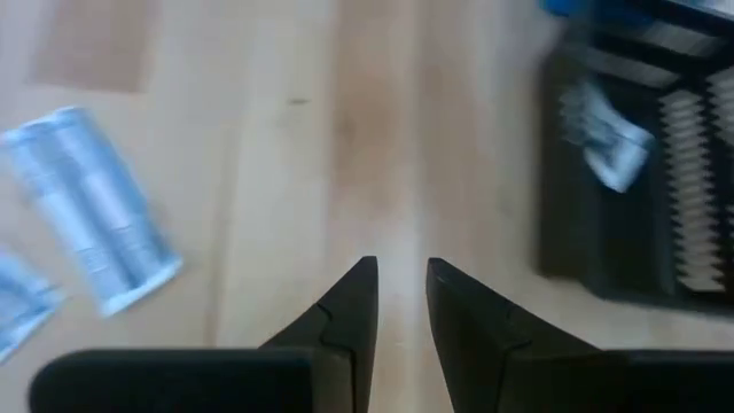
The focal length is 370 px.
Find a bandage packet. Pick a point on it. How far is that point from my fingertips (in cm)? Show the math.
Where the fingertips would meet: pixel (403, 272), depth ≈ 10.9 cm
Bandage packet: pixel (70, 168), depth ≈ 15.7 cm
Ahead = object depth − fingertip depth = 15.7 − 10.9 = 4.8 cm
Right of the fingertips ≈ -13.7 cm
Down from the fingertips ≈ -3.6 cm
Straight-line distance = √(ahead² + right² + down²) = √(4.8² + (-13.7)² + (-3.6)²) = 15.0 cm
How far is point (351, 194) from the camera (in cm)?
18.0
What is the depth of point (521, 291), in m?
0.185
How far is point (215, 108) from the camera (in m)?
0.177
